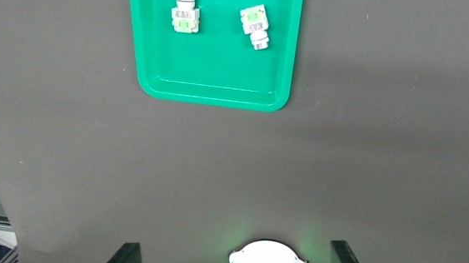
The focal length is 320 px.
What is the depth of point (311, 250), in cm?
75.7
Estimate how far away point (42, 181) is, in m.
0.752
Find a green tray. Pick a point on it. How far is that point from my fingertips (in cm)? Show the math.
Where the fingertips would meet: at (237, 262), depth ≈ 16.4 cm
Green tray: at (213, 66), depth ≈ 57.2 cm
Ahead = object depth - fingertip depth = 57.2 - 16.4 = 40.8 cm
Right of the fingertips ≈ -6.7 cm
Down from the fingertips ≈ -19.3 cm
Distance = √(ahead² + right² + down²) = √(40.8² + (-6.7)² + (-19.3)²) = 45.6 cm
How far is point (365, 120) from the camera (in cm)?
58.5
